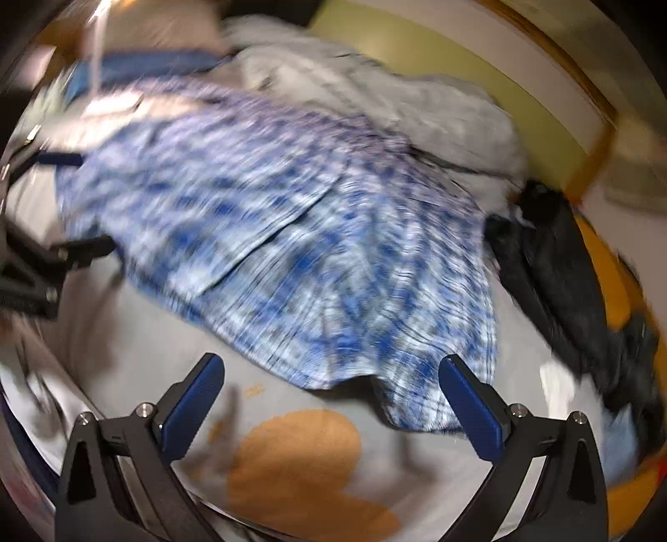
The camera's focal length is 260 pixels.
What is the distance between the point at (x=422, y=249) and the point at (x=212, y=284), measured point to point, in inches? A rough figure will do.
9 inches or so.

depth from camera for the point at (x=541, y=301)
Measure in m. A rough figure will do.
Around 0.28 metres.

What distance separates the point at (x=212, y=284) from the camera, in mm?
Around 161 millimetres.

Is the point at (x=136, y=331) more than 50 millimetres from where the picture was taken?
yes

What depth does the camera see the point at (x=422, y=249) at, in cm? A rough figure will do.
Roughly 29 centimetres.

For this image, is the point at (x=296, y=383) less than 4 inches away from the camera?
no

